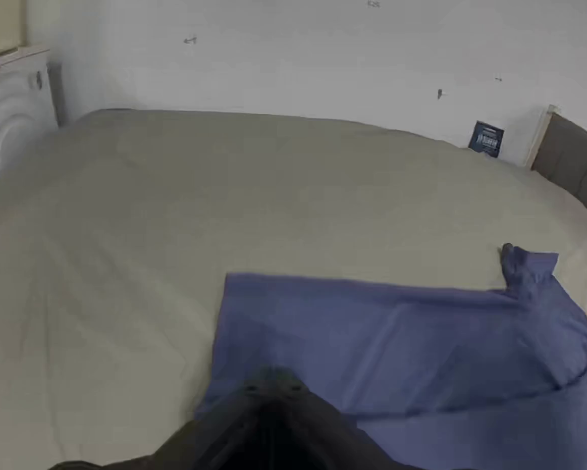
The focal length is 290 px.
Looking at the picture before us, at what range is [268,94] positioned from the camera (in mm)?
1007

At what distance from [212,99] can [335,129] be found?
50.2 cm

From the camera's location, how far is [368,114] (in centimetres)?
105.2

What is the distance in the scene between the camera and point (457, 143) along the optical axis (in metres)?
1.108

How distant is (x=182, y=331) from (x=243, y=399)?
22.3 cm

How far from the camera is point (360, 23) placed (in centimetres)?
83.8

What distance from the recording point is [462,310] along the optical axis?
340 mm

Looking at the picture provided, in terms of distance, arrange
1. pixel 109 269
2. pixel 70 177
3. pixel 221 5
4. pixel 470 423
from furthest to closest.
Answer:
pixel 221 5 → pixel 70 177 → pixel 109 269 → pixel 470 423

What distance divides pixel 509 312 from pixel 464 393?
0.582 ft

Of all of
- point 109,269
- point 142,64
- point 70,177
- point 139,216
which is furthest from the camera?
point 142,64

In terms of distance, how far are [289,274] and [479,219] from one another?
0.465 metres

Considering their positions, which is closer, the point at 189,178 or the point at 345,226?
the point at 345,226

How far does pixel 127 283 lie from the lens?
31.0 centimetres

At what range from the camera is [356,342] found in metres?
0.290

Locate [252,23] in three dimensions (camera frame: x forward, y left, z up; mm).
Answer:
(840, 135, 759)

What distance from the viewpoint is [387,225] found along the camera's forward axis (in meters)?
0.472

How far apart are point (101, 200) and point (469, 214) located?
29.20 inches

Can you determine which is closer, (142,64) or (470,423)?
(470,423)

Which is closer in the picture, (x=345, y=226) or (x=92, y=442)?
(x=92, y=442)

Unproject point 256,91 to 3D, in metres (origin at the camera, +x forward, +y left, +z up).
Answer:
(1.000, 0.133, 0.547)

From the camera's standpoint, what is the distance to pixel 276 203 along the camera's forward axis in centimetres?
48.0

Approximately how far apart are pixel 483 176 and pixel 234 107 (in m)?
0.918

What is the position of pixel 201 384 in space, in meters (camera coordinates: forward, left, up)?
(0.234, 0.085, -0.140)
